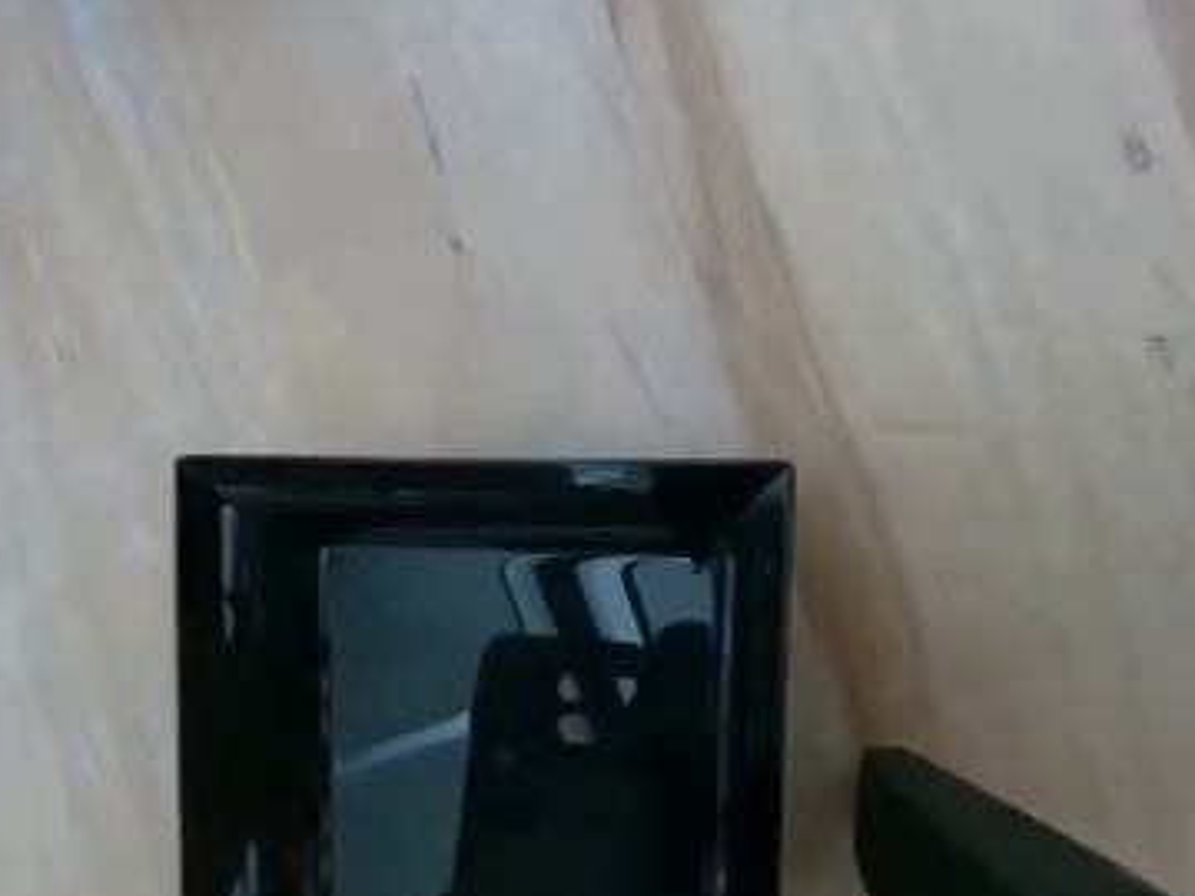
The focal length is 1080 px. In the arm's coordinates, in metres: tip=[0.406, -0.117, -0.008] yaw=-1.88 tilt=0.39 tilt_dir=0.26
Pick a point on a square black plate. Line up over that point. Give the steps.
Square black plate: at (479, 738)
Going straight down, the gripper lands at: (745, 784)
Gap right in the image: about -0.025 m
Gap up in the image: about 0.005 m
Image right, in the arm's axes = (cos(yaw), sin(yaw)) = (cos(-1.88), sin(-1.88)) = (-0.304, -0.953)
Image up, in the arm's axes = (-sin(yaw), cos(yaw)) = (0.953, -0.304)
Move = gap right * image right + gap up * image up = -0.025 * (-0.304, -0.953) + 0.005 * (0.953, -0.304) = (0.012, 0.022) m
Goal = tip + move = (0.406, -0.117) + (0.012, 0.022) = (0.418, -0.095) m
Distance to move = sqrt(0.012^2 + 0.022^2) = 0.025 m
Already lined up (within 0.02 m)? 0.025 >= 0.02, so no
